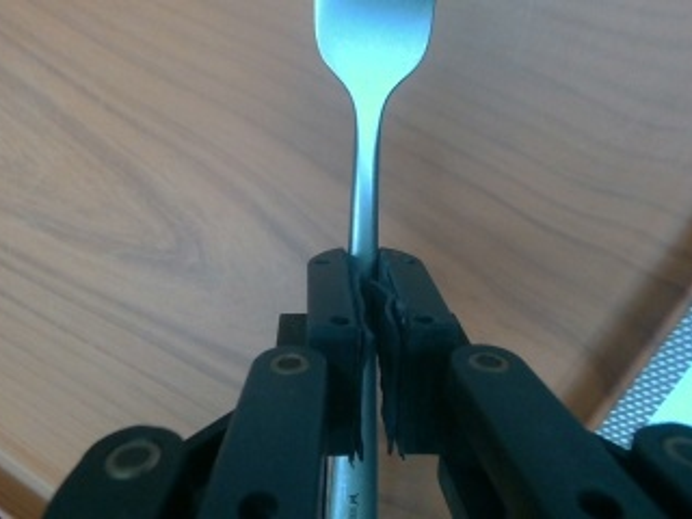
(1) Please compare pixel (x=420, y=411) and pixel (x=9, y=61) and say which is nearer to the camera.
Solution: Pixel (x=420, y=411) is closer.
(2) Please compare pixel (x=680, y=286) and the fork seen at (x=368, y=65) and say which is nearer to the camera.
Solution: The fork seen at (x=368, y=65) is closer.
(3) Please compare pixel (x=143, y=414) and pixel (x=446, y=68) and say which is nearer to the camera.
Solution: Pixel (x=446, y=68) is closer.
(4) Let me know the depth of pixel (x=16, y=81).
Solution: 155 millimeters.
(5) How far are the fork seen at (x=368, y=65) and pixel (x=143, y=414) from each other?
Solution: Estimated: 141 millimeters.
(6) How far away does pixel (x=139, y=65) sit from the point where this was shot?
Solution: Depth: 148 millimeters.
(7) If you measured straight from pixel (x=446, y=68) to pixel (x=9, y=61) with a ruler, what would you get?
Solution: 146 millimeters
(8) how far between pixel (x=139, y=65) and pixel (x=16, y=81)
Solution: Close to 48 millimeters.
